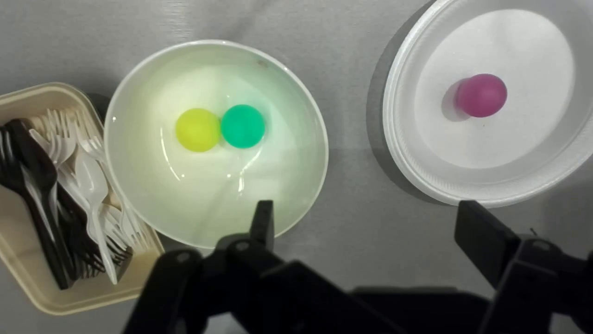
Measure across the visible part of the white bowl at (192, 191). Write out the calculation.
Real span ≈ 18.6 cm
Edge pixels: (108, 162), (323, 122)
Span in pixels = √((323 − 108)² + (162 − 122)²) = 219 px
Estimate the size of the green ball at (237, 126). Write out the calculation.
Real span ≈ 3.9 cm
Edge pixels: (220, 126), (265, 126)
Span in pixels = 265 − 220 = 45 px
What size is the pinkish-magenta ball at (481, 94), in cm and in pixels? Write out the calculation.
Real span ≈ 3.8 cm
Edge pixels: (481, 74), (481, 117)
Span in pixels = 117 − 74 = 43 px
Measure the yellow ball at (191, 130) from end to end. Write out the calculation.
Real span ≈ 3.9 cm
Edge pixels: (175, 130), (220, 130)
Span in pixels = 220 − 175 = 45 px
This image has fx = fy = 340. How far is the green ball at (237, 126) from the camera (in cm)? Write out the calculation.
Distance from the camera = focal length × real span ÷ span in pixels = 340 × 3.9 ÷ 45 = 29.5 cm
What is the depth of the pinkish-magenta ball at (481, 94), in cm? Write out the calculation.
Distance from the camera = focal length × real span ÷ span in pixels = 340 × 3.8 ÷ 43 = 30.0 cm
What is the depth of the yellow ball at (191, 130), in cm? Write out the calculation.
Distance from the camera = focal length × real span ÷ span in pixels = 340 × 3.9 ÷ 45 = 29.5 cm
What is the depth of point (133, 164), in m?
0.311
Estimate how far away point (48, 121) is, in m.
0.323
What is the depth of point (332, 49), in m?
0.314
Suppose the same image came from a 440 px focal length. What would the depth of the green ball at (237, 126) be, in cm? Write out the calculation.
Distance from the camera = focal length × real span ÷ span in pixels = 440 × 3.9 ÷ 45 = 38.1 cm
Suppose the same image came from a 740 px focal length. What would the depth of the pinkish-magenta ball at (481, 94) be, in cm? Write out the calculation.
Distance from the camera = focal length × real span ÷ span in pixels = 740 × 3.8 ÷ 43 = 65.4 cm
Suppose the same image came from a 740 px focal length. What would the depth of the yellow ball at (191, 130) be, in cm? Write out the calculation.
Distance from the camera = focal length × real span ÷ span in pixels = 740 × 3.9 ÷ 45 = 64.1 cm
